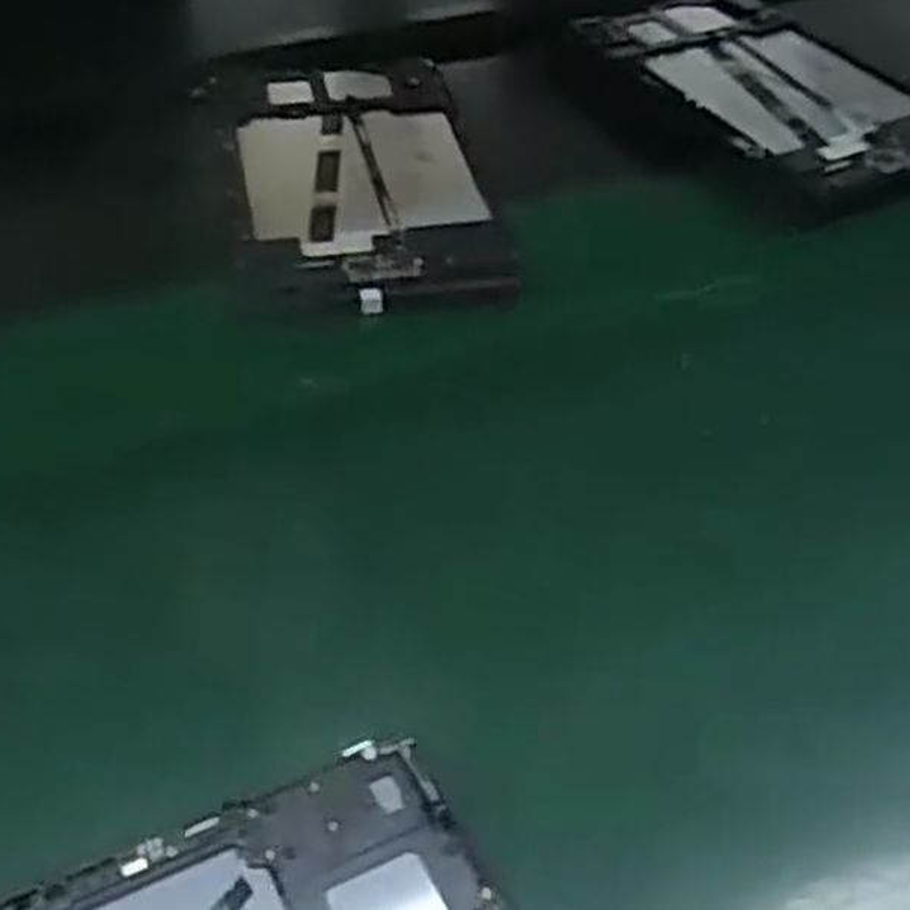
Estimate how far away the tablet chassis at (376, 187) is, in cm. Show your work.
Opposite edges: (198, 86), (517, 285)
Real size ~ 22.0 cm
Size in pixels = sqrt((517 - 198)**2 + (285 - 86)**2) = 376 px
Focal length ~ 1110 px
Depth = focal length * real size / size in pixels = 1110 * 22.0 / 376 = 64.9 cm
